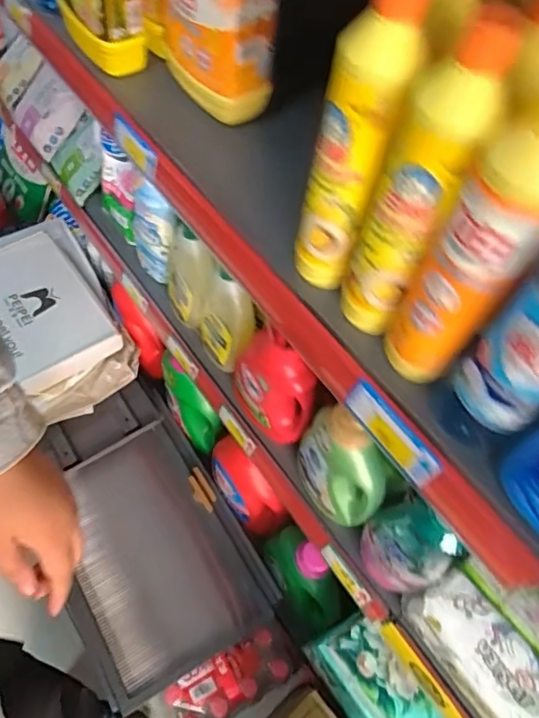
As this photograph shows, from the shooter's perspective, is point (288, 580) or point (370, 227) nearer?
point (370, 227)

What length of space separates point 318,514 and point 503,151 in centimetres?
58.5

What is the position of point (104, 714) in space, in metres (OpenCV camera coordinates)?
(-0.337, 0.713, 1.021)

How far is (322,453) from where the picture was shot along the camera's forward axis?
0.67m

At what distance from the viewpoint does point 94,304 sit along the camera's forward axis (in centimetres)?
113.1

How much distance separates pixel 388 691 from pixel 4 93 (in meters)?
1.37

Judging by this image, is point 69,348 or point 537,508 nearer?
point 537,508

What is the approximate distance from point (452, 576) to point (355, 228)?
446 mm

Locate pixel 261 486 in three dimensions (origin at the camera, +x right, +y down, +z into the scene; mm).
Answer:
(-23, 225, 932)

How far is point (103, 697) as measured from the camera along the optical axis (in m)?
1.07

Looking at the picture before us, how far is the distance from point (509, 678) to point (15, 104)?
135.6cm

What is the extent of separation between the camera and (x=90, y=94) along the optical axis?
625mm

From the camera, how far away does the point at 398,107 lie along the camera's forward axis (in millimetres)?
327

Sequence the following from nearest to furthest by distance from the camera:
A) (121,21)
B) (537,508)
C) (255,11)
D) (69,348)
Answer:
(537,508)
(255,11)
(121,21)
(69,348)

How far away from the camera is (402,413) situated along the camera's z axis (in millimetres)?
428

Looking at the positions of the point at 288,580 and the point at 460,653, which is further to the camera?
the point at 288,580

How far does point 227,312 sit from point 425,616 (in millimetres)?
450

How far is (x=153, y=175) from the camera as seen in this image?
0.58 meters

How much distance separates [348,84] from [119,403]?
89.6 centimetres

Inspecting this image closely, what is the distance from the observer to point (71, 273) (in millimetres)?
1168

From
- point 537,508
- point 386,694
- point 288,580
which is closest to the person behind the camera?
point 537,508

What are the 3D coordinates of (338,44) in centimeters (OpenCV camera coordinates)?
(3.9, -19.3, 33.6)

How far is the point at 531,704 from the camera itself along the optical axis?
1.936ft
